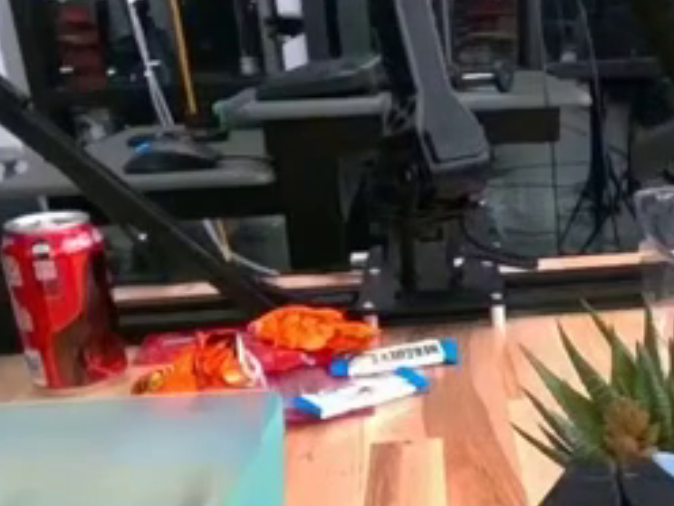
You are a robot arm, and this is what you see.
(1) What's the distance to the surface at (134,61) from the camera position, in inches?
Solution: 147.3in.
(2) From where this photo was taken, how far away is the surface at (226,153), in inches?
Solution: 52.3in.
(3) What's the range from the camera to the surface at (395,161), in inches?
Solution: 28.8in.
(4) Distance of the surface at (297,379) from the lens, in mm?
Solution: 655mm.
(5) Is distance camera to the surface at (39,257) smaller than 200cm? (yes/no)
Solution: Yes.
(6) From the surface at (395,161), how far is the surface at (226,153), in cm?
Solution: 63.0cm.
